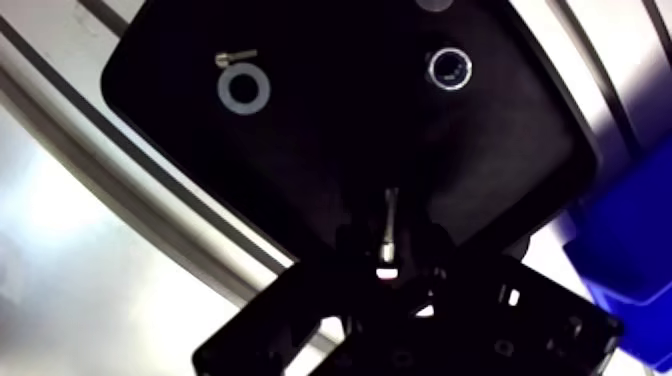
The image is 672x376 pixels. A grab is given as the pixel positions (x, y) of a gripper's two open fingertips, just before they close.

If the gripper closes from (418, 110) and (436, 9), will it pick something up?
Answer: Yes

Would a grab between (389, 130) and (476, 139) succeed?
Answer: No

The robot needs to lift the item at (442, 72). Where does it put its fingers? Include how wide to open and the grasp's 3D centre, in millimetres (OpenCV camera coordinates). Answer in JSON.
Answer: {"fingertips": [[414, 102], [470, 27]], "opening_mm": 40, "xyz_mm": [50, -52, 146]}

